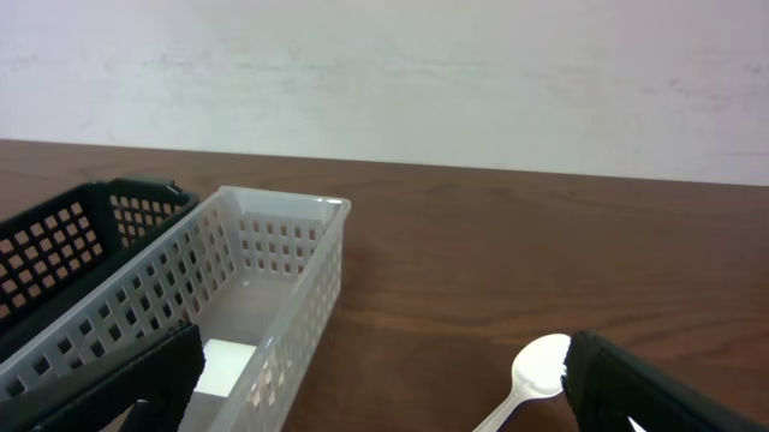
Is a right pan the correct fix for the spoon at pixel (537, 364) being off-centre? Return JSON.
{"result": "yes"}
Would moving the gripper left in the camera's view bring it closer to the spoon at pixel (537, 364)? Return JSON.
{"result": "no"}
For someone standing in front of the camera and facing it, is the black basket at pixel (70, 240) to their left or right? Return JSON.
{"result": "right"}
